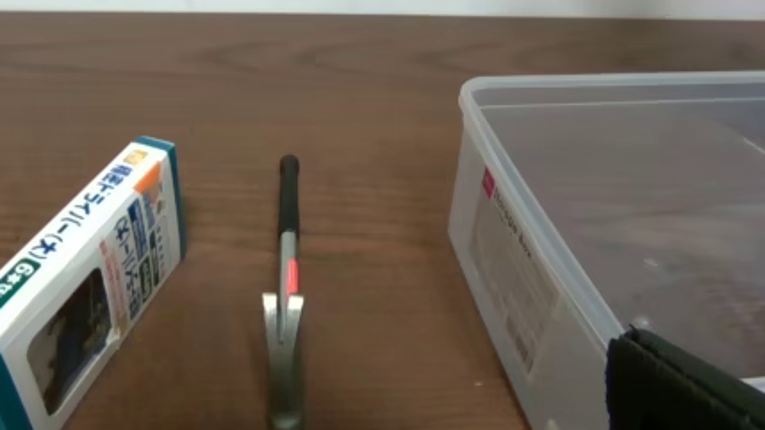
Work out how far the gripper fingertips are from the box located at column 52, row 316. about 15.9 cm
